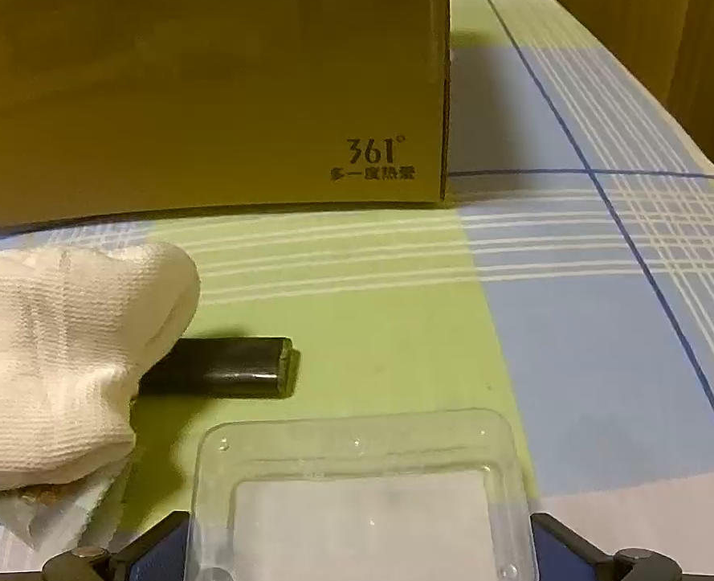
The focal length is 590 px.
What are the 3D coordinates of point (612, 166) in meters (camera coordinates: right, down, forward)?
(0.136, -0.070, 0.300)

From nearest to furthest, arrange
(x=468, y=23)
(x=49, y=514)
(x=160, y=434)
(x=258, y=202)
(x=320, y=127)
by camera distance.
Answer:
(x=49, y=514) → (x=160, y=434) → (x=320, y=127) → (x=258, y=202) → (x=468, y=23)

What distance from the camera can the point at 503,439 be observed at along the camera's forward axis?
5.70 inches

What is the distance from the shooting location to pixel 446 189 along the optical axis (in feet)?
0.942

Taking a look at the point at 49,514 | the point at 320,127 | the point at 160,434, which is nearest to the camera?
the point at 49,514

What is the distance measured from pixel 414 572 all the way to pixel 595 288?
0.155m

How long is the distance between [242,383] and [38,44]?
170mm

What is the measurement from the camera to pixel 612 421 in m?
0.188

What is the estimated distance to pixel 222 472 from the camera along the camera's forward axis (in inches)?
5.79

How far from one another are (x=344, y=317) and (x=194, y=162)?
10.2cm

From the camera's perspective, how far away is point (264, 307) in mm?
237

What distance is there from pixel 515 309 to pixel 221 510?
0.458 feet

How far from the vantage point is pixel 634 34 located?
68.8 cm

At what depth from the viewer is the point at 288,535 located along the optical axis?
13.2cm

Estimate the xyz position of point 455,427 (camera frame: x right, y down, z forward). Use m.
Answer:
(0.025, 0.035, 0.150)

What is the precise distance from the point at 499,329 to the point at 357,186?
3.70 inches

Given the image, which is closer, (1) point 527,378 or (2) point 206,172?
(1) point 527,378

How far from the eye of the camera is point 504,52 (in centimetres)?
40.7

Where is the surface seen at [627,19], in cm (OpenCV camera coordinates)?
(34.6, -36.4, 67.2)

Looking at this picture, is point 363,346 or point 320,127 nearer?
point 363,346

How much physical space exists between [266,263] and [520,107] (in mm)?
192

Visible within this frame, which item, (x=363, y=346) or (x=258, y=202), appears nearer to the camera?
(x=363, y=346)

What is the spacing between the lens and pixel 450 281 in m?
0.242
